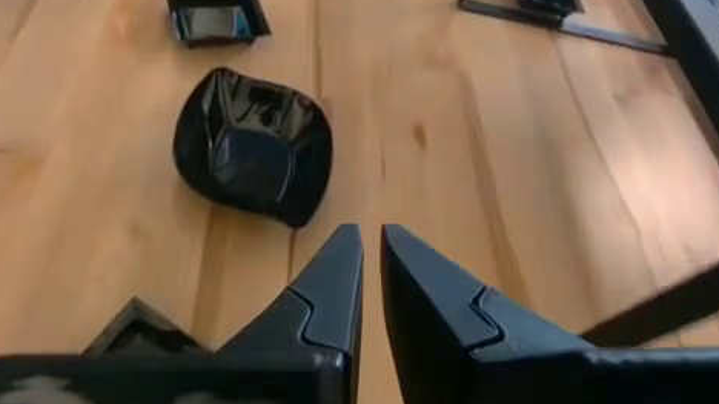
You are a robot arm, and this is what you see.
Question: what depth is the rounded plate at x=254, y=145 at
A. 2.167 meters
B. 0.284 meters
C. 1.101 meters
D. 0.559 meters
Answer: B

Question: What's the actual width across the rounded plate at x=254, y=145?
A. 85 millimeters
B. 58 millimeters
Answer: A

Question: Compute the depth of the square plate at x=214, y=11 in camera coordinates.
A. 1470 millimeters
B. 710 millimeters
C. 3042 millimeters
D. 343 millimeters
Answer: D

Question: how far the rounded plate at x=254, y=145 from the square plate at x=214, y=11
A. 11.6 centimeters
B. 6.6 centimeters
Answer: A

